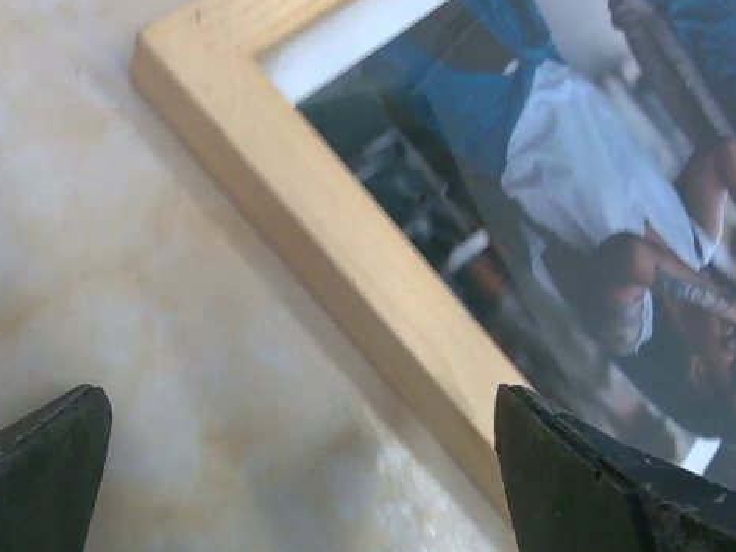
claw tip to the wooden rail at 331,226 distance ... 46 mm
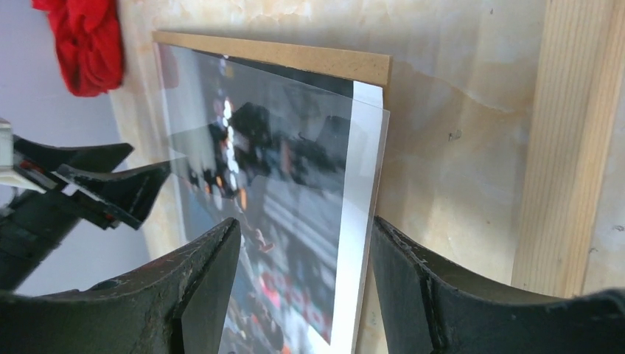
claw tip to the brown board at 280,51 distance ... 107 mm
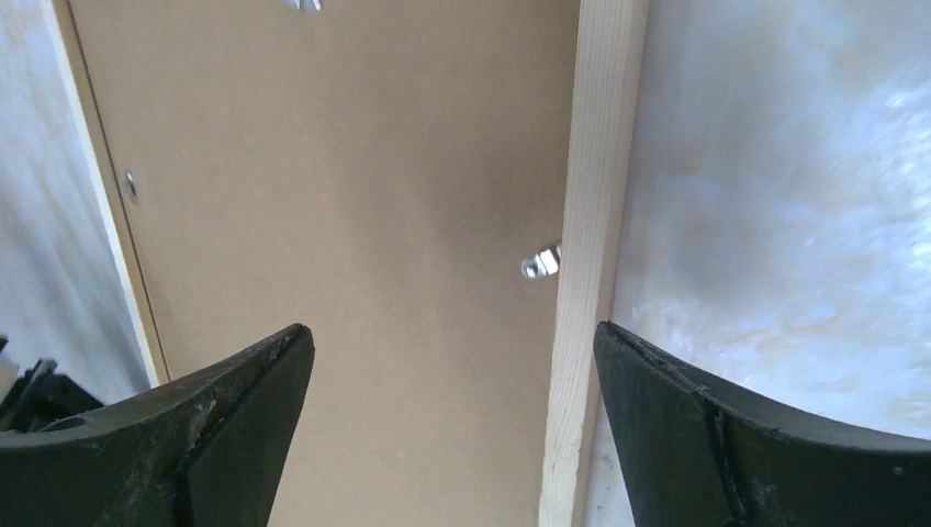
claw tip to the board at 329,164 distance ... 121 mm
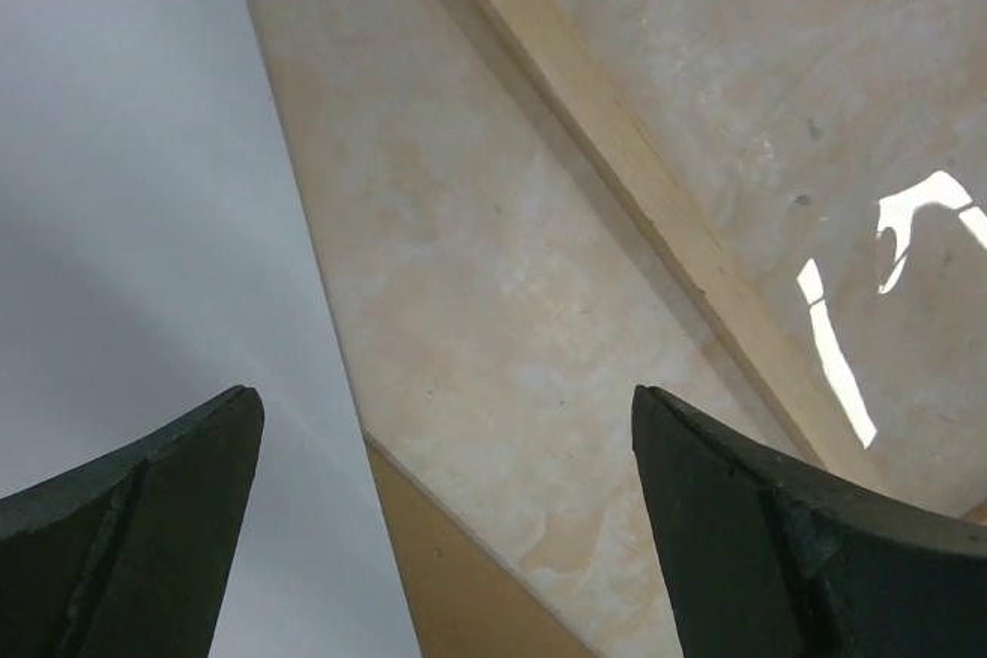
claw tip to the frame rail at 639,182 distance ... 113 mm
